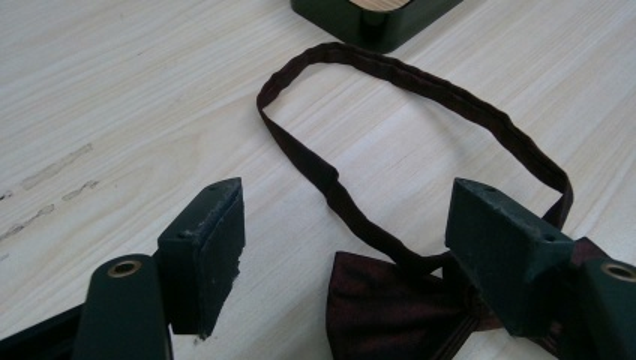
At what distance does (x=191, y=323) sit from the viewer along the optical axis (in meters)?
0.072

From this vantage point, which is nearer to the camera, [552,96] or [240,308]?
[240,308]

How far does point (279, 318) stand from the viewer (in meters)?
0.136

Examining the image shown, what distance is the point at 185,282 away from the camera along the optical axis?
0.070m

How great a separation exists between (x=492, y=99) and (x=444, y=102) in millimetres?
30

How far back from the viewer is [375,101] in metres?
0.193

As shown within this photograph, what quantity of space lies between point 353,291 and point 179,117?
0.460 feet

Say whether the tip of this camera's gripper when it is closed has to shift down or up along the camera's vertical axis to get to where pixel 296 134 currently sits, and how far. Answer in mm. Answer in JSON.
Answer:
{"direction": "up", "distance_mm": 33}

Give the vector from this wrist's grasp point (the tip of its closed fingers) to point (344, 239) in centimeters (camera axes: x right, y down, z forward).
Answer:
(0.3, 2.0, 3.8)

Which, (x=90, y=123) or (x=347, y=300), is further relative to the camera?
(x=90, y=123)

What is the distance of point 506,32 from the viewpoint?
0.722ft

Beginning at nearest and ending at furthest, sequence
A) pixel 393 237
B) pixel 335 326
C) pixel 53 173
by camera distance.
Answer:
pixel 335 326, pixel 393 237, pixel 53 173

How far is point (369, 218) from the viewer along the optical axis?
0.513 feet

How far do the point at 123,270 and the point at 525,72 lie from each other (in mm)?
232

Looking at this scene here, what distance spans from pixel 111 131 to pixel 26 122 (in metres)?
0.057

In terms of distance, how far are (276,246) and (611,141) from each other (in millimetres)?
184

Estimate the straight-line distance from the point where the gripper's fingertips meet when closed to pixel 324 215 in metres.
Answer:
0.046

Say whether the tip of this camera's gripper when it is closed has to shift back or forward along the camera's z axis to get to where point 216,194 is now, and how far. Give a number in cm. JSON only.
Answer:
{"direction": "back", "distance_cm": 2.3}

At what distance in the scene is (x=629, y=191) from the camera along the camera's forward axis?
157 mm

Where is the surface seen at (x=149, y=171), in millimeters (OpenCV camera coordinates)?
(-91, -5, 174)

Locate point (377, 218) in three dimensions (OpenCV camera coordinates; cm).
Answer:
(2.8, 1.8, 15.6)

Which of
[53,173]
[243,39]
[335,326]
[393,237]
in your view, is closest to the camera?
[335,326]

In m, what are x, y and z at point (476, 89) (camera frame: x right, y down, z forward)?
(0.095, -0.055, 0.195)

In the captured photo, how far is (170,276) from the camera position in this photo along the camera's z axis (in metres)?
0.070

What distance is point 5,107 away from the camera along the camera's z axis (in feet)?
0.667

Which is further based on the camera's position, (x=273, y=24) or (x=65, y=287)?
(x=273, y=24)
